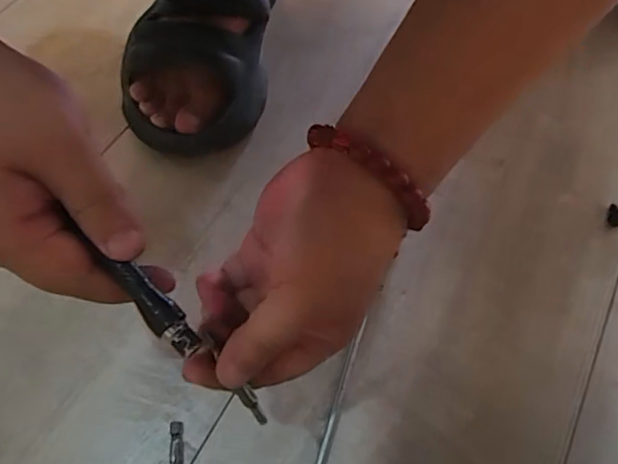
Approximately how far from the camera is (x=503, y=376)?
33.6 centimetres

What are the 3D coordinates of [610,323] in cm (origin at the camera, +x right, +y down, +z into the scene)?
(20.8, 6.3, 35.0)

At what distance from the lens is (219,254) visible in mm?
392

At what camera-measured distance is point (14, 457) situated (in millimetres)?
321

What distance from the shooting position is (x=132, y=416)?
332 millimetres

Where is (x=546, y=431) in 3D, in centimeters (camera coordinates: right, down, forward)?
(14.9, 12.5, 32.0)

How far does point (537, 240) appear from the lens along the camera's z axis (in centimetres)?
37.7

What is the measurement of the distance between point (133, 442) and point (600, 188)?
1.268 ft

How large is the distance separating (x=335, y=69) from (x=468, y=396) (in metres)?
0.32

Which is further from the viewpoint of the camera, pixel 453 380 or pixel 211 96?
pixel 211 96

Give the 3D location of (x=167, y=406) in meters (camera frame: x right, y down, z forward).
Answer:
(-0.091, 0.112, 0.335)

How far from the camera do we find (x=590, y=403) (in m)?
0.33

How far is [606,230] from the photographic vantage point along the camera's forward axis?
15.15 inches

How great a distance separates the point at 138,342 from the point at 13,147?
189 millimetres

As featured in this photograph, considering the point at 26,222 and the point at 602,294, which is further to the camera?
the point at 602,294

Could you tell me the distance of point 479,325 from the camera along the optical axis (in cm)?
35.1

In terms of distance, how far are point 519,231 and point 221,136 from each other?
23.9 centimetres

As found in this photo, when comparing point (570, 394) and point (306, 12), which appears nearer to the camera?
point (570, 394)

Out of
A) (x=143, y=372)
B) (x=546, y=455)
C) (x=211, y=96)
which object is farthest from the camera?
(x=211, y=96)

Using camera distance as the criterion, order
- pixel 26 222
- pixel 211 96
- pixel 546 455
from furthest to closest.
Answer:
pixel 211 96 > pixel 546 455 > pixel 26 222

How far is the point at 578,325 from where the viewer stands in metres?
0.35

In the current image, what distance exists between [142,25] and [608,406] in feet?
1.43

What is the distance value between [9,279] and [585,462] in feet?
1.32
